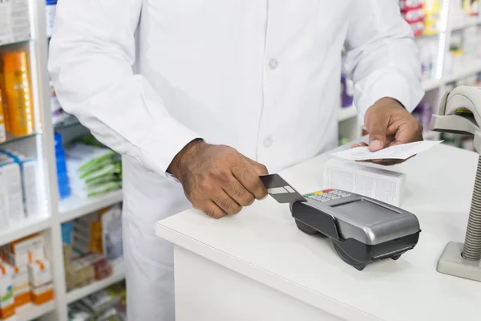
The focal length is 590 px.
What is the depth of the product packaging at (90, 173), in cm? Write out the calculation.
Opposite edges: (67, 170), (121, 170)
Physical size ≈ 19.6 cm
Size in the image = 121 - 67 = 54 px
Depth = focal length * physical size / size in the image = 590 * 19.6 / 54 = 214.1 cm
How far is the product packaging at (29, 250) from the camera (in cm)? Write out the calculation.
Opposite edges: (10, 256), (44, 245)
Physical size ≈ 12.3 cm
Size in the image = sqrt((44 - 10)^2 + (256 - 245)^2) = 36 px
Depth = focal length * physical size / size in the image = 590 * 12.3 / 36 = 201.6 cm
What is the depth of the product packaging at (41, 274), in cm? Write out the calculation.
Opposite edges: (40, 258), (40, 286)
Physical size ≈ 9.5 cm
Size in the image = 286 - 258 = 28 px
Depth = focal length * physical size / size in the image = 590 * 9.5 / 28 = 200.2 cm
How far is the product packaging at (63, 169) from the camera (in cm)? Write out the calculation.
Opposite edges: (56, 132), (65, 198)
Physical size ≈ 22.9 cm
Size in the image = sqrt((65 - 56)^2 + (198 - 132)^2) = 67 px
Depth = focal length * physical size / size in the image = 590 * 22.9 / 67 = 201.7 cm
